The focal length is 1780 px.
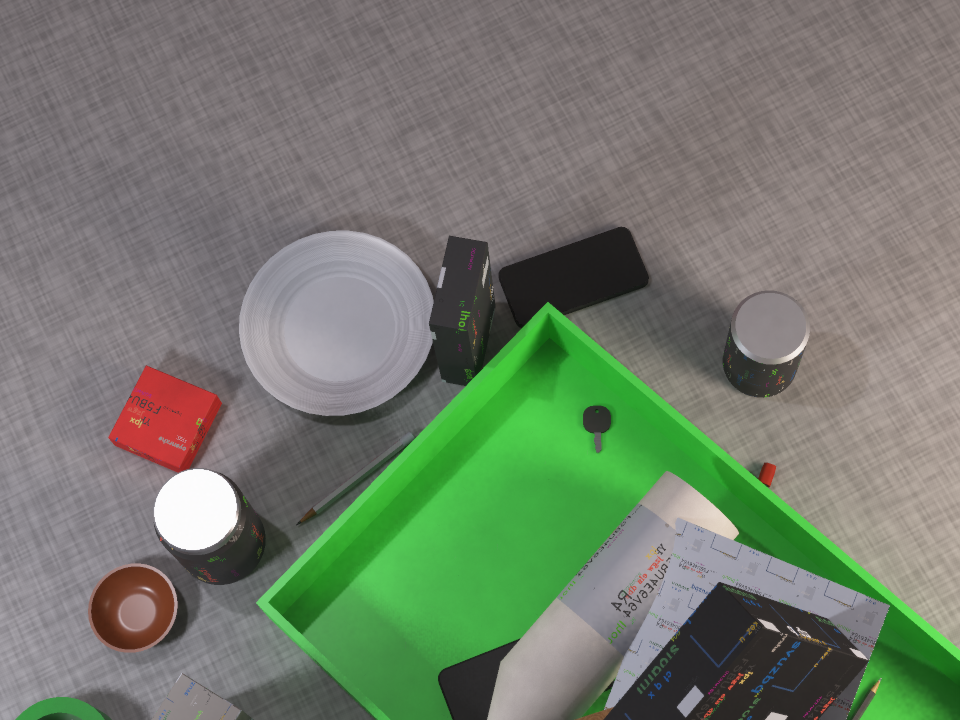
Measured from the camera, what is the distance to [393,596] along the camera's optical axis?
5.628ft

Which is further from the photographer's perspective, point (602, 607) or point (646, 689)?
point (602, 607)

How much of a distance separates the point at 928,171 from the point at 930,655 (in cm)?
50.4

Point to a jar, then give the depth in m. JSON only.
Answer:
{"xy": [209, 526], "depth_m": 1.613}

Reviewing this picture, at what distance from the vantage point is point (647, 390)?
5.559ft

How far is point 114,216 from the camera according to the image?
1.87 meters

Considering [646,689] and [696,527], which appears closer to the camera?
[646,689]

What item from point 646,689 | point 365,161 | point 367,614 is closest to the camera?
point 646,689

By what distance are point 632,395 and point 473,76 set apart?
1.335ft

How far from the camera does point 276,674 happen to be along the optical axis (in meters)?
1.70

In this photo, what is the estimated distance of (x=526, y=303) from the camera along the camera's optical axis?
180.1 centimetres

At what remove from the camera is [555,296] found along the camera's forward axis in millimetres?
1802

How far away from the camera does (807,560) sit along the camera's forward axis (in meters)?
1.71

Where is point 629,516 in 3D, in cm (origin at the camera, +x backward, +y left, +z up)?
(-163.5, -13.7, -14.4)

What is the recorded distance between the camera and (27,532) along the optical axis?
5.769 ft

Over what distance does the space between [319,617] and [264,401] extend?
229 millimetres

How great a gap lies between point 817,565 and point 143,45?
2.956ft

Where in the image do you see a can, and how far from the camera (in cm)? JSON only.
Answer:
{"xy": [765, 343], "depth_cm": 166.7}

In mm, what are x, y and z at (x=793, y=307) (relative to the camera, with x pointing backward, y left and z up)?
(-1677, -295, 49)
